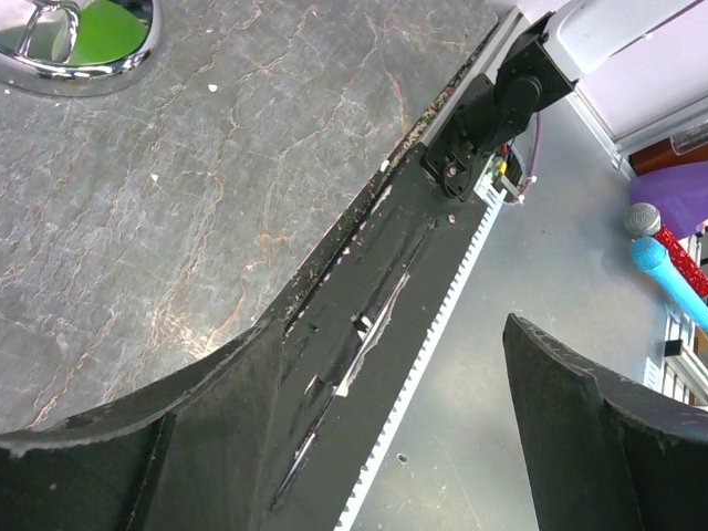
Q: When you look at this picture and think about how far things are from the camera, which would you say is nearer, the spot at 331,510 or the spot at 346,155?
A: The spot at 331,510
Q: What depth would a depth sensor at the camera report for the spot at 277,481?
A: Around 345 mm
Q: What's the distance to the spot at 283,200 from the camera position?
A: Around 413 mm
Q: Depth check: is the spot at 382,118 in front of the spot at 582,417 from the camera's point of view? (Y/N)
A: N
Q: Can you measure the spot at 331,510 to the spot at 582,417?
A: Around 321 mm
